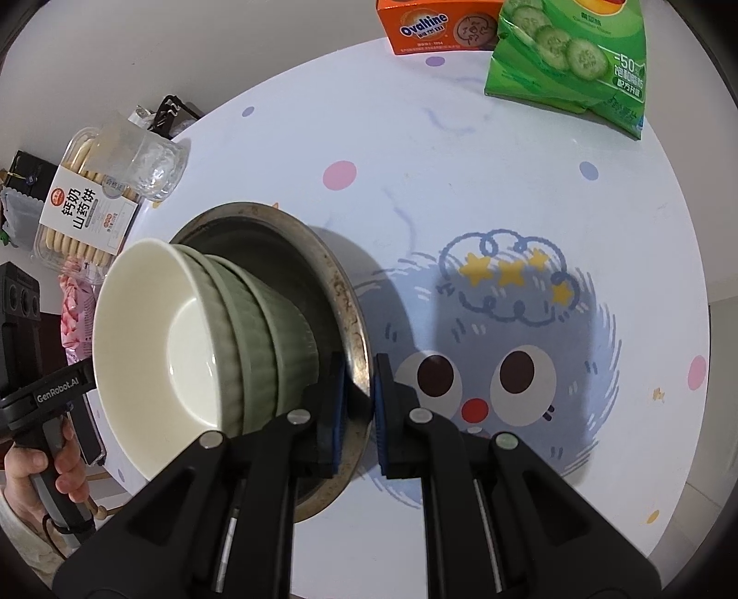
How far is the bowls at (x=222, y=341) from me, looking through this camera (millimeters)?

Somewhere near 85 millimeters.

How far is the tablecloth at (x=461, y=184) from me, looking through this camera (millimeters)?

Somewhere near 154 millimeters.

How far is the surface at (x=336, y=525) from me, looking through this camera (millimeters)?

Somewhere near 147 millimeters.

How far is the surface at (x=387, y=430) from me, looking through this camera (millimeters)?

Somewhere near 74 millimeters.

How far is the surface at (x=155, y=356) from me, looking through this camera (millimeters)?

Somewhere near 139 millimeters.

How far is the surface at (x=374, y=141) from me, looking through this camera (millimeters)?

Somewhere near 179 millimeters.

